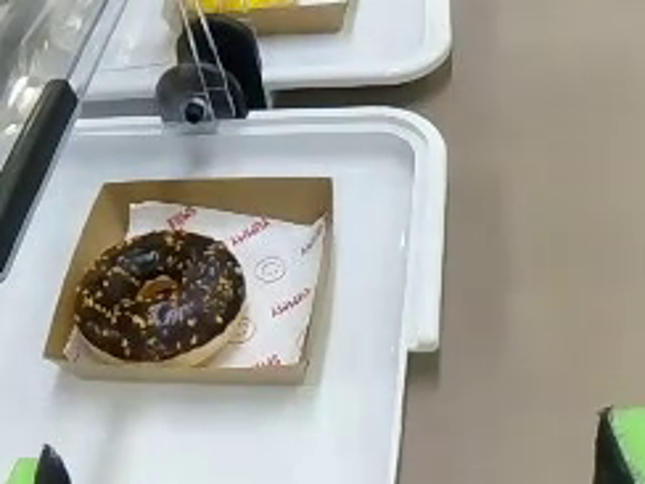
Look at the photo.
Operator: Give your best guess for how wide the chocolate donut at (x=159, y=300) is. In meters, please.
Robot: 0.090 m
